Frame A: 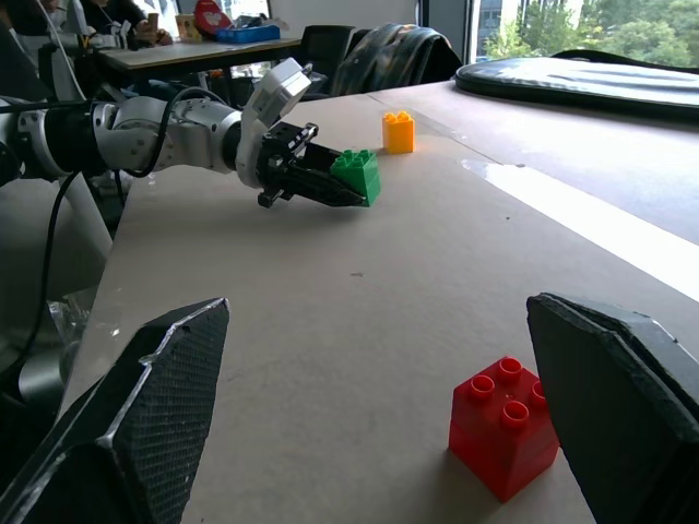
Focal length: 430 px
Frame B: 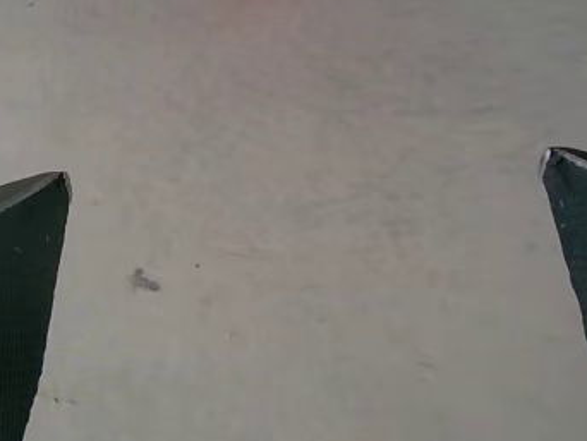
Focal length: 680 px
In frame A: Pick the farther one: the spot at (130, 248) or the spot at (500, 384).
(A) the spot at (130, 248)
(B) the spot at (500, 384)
(A)
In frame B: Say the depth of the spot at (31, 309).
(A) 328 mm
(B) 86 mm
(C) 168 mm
(B)
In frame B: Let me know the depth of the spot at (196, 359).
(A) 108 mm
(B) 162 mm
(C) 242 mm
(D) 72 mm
(B)
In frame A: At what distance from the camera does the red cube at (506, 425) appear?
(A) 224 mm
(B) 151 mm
(B)
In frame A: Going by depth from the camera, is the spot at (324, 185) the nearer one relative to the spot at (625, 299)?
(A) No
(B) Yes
(A)
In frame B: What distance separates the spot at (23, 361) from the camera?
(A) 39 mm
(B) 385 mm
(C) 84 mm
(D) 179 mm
(C)
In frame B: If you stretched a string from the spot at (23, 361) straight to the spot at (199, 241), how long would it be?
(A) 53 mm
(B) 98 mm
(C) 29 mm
(B)
